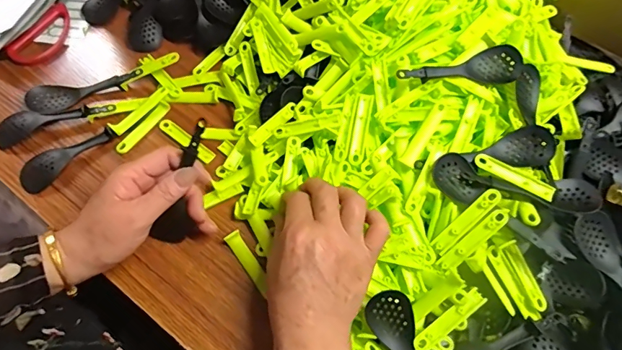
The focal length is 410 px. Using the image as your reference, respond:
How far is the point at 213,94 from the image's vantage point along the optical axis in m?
0.490

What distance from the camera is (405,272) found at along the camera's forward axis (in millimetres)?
374

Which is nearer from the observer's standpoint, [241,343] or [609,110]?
[241,343]

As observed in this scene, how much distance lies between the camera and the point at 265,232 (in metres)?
0.418

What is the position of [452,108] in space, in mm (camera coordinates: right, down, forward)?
(141, -65, 408)

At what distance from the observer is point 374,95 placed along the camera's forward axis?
431 millimetres

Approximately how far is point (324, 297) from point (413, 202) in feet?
0.406

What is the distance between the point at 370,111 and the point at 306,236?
16.3cm

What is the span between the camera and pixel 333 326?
32.7 cm

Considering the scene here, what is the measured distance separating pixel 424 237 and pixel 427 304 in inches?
2.35

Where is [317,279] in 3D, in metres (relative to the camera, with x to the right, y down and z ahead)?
(0.005, 0.083, 0.327)

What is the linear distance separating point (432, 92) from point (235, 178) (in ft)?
0.732

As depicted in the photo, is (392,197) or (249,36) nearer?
(392,197)

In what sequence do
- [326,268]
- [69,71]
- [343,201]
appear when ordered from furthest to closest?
[69,71] → [343,201] → [326,268]

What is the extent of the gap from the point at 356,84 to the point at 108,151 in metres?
0.286

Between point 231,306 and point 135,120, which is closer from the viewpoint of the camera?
point 231,306

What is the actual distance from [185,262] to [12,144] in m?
0.244

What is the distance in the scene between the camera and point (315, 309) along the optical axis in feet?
1.057

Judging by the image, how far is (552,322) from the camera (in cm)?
36.4

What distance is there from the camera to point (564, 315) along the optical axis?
0.367m

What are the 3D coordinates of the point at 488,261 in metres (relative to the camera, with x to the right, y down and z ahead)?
(0.163, 0.079, 0.378)

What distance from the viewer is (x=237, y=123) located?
465 mm

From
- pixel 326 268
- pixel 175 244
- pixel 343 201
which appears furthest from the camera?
pixel 175 244
